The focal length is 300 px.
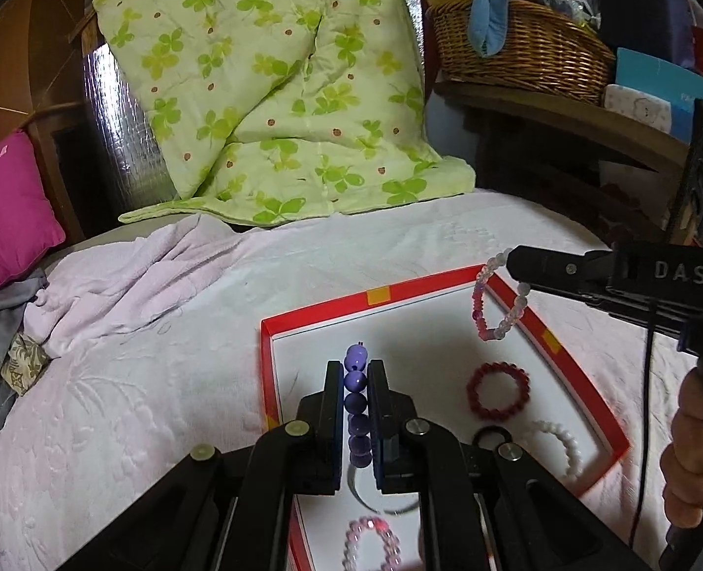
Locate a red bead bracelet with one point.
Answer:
(498, 392)

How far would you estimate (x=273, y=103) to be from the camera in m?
0.646

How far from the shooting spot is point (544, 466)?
0.171 m

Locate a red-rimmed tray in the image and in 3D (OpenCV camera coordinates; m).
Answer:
[454,285], at (0.121, -0.001, 0.341)

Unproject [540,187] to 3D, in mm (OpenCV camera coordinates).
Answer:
(624, -326, 820)

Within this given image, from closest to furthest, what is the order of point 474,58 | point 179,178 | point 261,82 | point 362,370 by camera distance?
point 362,370 → point 474,58 → point 261,82 → point 179,178

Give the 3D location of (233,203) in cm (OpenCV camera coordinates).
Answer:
(-25.0, -17.5, 58.8)

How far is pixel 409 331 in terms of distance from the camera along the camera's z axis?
301 mm

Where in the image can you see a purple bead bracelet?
(356, 381)

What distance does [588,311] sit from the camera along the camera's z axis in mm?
301

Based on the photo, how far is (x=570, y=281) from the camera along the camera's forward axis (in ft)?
0.362

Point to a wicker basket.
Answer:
(523,52)

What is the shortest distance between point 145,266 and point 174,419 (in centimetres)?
26.0

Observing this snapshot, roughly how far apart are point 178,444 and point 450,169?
2.272ft

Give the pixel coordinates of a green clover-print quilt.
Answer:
[277,102]

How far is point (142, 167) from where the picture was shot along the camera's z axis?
0.684 meters

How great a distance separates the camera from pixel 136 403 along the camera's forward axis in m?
0.251

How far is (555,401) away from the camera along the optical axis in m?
0.214

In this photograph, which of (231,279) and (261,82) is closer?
(231,279)

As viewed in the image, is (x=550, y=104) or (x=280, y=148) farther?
(x=280, y=148)

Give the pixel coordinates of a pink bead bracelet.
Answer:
[373,550]

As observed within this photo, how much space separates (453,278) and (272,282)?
0.782 ft

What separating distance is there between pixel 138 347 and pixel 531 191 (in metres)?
1.136
